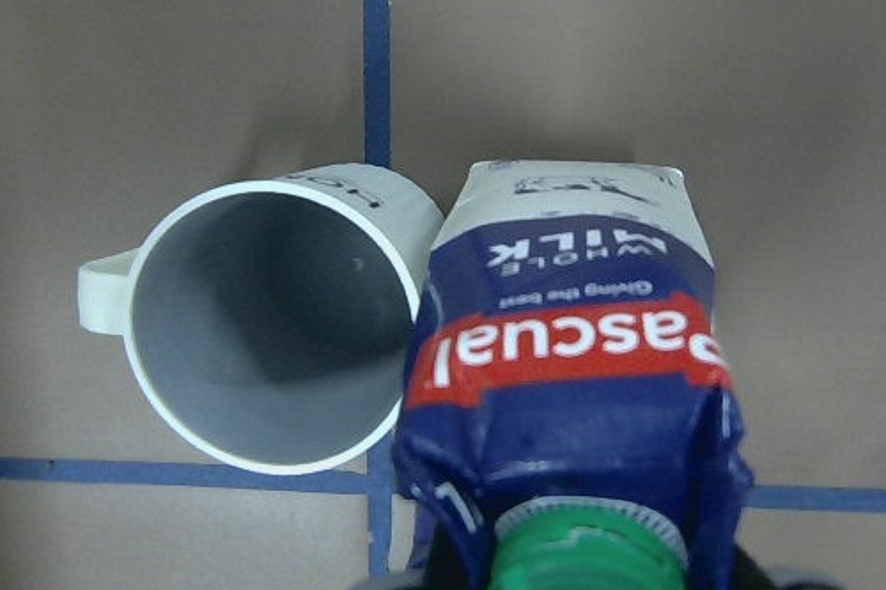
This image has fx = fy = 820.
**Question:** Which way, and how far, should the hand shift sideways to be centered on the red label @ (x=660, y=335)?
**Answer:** right by 0.016 metres

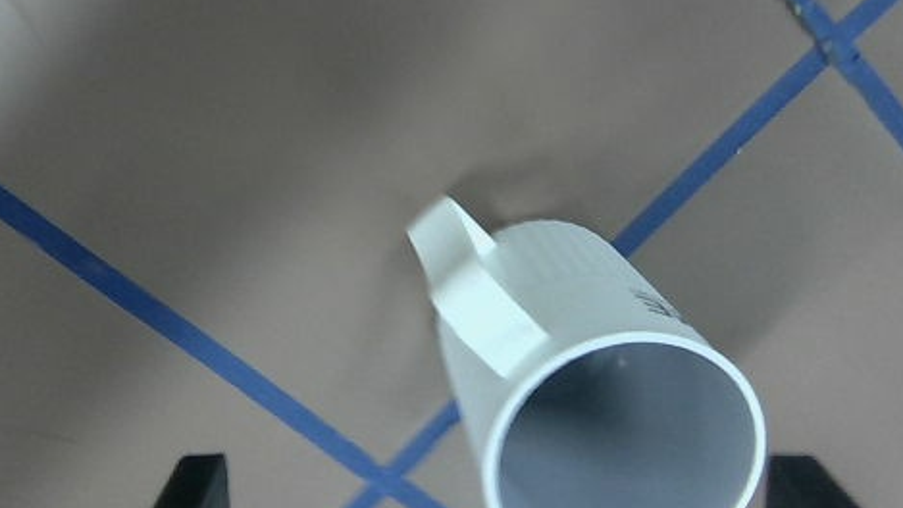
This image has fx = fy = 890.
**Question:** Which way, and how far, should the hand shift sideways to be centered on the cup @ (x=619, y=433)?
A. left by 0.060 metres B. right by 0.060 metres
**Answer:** B

